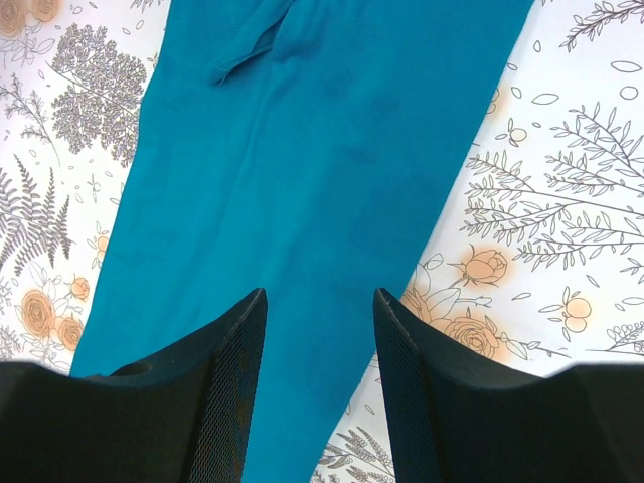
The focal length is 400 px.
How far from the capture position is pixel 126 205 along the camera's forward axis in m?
0.273

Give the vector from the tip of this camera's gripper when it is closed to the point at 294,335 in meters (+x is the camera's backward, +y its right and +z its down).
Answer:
(-0.083, -0.015, 0.033)

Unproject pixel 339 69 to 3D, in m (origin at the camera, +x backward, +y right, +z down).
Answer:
(-0.208, 0.009, -0.093)

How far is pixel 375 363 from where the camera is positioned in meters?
0.220

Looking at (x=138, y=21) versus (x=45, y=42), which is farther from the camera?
(x=45, y=42)

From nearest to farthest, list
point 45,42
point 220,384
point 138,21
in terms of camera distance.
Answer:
1. point 220,384
2. point 138,21
3. point 45,42

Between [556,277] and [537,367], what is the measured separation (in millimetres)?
45

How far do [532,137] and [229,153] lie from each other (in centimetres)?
16.3

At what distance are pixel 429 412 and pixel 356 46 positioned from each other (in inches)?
7.40

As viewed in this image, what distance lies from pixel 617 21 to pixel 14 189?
40.7 cm

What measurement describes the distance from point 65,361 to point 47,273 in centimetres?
7.2

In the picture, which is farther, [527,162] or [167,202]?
[167,202]

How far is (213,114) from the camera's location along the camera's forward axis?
0.239 meters

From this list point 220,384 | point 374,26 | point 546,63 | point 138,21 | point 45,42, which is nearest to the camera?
point 220,384

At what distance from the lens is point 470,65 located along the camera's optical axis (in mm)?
186

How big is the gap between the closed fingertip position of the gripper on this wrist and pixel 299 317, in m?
0.085

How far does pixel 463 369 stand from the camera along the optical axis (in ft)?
0.246

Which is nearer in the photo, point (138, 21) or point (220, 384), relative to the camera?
point (220, 384)

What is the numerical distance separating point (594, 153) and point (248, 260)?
0.605 feet

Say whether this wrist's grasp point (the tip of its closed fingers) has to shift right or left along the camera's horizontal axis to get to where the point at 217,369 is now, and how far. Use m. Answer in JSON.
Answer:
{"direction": "left", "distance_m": 0.020}

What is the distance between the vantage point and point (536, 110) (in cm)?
18.1

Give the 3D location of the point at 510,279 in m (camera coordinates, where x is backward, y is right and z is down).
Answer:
(-0.191, 0.092, 0.016)

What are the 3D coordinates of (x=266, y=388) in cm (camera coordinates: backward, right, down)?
(-24.2, -3.5, 8.8)

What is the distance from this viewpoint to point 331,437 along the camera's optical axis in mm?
233

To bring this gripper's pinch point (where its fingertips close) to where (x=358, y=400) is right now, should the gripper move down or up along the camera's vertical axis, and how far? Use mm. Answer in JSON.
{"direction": "down", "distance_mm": 69}

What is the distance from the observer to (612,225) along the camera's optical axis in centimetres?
17.4

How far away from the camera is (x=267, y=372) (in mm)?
241
